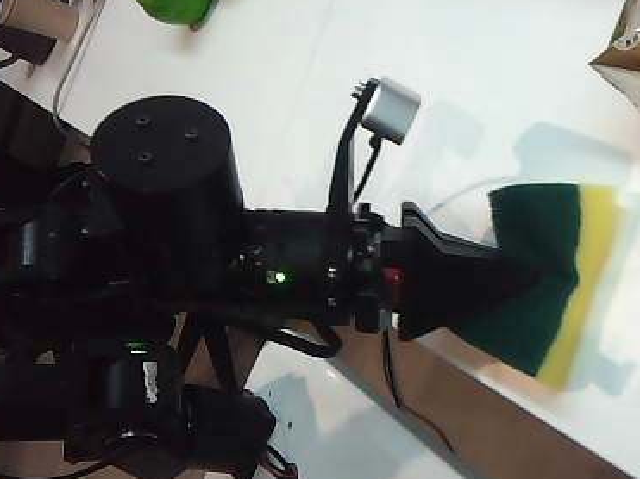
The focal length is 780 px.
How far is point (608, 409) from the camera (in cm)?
37.8
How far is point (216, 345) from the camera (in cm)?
213.3
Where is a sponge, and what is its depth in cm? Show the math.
Pixel: (554, 228)
Endpoints: (512, 364), (561, 183)
Apparent span = √((561 − 512)² + (364 − 183)²) = 188 px
Physical span ≈ 10.0 cm
Distance = focal length × physical span ÷ apparent span = 780 × 10.0 ÷ 188 = 41.5 cm
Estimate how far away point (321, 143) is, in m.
0.629
